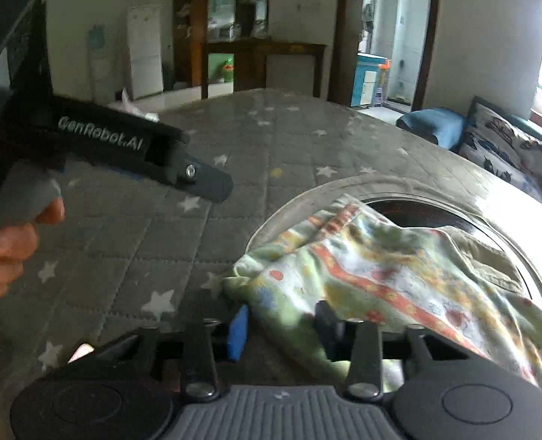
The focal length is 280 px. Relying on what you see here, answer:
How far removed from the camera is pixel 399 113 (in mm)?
3307

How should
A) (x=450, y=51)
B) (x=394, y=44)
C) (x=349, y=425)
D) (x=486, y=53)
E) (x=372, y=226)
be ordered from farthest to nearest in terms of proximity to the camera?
1. (x=394, y=44)
2. (x=450, y=51)
3. (x=486, y=53)
4. (x=372, y=226)
5. (x=349, y=425)

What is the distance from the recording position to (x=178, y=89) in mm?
4218

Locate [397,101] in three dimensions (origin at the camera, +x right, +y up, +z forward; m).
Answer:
(1.886, 1.829, 3.640)

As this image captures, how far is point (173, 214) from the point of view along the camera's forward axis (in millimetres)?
287

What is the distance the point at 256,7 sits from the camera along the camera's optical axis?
283.7 centimetres

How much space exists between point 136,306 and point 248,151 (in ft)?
0.911

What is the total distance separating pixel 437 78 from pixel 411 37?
102.40 inches

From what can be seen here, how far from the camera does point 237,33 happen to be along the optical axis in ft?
7.180

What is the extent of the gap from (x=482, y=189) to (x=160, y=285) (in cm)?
49.0

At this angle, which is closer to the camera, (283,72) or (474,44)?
(474,44)

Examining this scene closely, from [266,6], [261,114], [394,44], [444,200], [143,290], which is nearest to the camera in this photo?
[143,290]

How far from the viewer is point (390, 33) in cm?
329.0

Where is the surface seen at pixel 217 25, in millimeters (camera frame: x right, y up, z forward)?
(-989, 3517, 4076)

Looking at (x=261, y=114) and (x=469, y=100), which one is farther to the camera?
(x=469, y=100)

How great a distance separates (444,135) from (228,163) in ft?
3.961

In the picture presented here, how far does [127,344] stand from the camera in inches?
2.91

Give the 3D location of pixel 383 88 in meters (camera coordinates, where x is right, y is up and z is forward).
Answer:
(1.579, 1.903, 3.449)

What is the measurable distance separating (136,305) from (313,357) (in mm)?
145

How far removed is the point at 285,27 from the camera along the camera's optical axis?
2353 millimetres

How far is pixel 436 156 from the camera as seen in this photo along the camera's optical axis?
0.456 m

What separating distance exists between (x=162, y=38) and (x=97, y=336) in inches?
215.65

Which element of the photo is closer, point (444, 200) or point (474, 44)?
point (444, 200)
